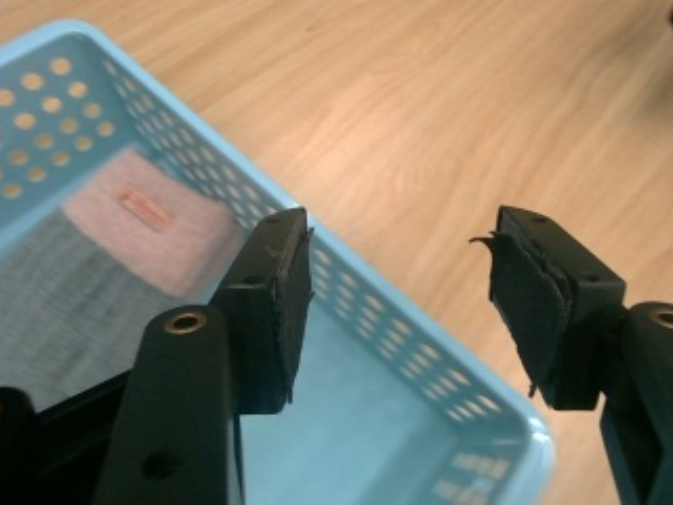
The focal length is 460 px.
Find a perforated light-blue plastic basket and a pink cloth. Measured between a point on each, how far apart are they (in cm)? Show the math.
Perforated light-blue plastic basket: pixel (404, 428), depth ~ 23.8 cm
Pink cloth: pixel (167, 230), depth ~ 26.1 cm
Offset across the image ~ 17.0 cm
Depth offset = 26.1 - 23.8 = 2.3 cm
Distance = sqrt(offset across the image**2 + depth offset**2) = sqrt(17.0**2 + 2.3**2) = 17.2 cm
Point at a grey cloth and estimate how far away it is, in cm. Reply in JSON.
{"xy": [38, 331], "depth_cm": 24.1}
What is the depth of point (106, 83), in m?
0.249
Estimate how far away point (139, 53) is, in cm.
32.9
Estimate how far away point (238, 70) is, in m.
0.328
